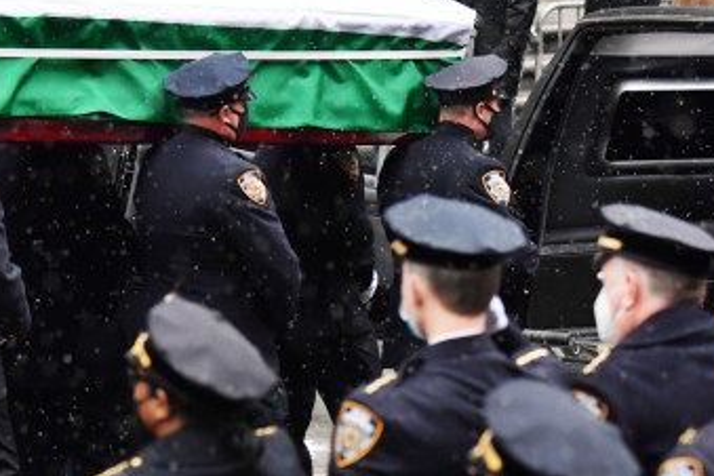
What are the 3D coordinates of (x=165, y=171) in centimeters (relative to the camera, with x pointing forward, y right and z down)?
(655, -56, -19)

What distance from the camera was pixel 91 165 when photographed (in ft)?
23.1

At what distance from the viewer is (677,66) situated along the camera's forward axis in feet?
25.7

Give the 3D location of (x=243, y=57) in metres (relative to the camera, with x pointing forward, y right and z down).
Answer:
(6.60, -0.33, -0.53)

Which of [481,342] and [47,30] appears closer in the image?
[481,342]

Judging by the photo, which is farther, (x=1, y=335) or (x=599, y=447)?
(x=1, y=335)

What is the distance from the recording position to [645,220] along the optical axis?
4.79 meters

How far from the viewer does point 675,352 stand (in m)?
4.66

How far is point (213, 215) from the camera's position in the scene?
6.50 metres

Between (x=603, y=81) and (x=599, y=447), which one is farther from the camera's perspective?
(x=603, y=81)

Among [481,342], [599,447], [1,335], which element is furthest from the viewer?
[1,335]

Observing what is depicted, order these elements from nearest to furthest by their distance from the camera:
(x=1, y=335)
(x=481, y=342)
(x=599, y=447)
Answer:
1. (x=599, y=447)
2. (x=481, y=342)
3. (x=1, y=335)

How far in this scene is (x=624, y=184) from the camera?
796 centimetres

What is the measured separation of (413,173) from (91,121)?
43.0 inches

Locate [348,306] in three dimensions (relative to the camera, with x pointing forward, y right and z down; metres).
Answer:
(7.20, -0.03, 0.22)

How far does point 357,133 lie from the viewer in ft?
23.5

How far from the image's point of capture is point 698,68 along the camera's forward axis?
787 centimetres

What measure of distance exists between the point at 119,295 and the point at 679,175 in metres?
2.16

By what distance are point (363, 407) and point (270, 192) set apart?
3157mm

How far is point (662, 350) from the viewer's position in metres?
4.66

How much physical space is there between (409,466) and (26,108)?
274cm

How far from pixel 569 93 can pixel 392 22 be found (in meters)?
0.94

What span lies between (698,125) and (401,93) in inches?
53.1
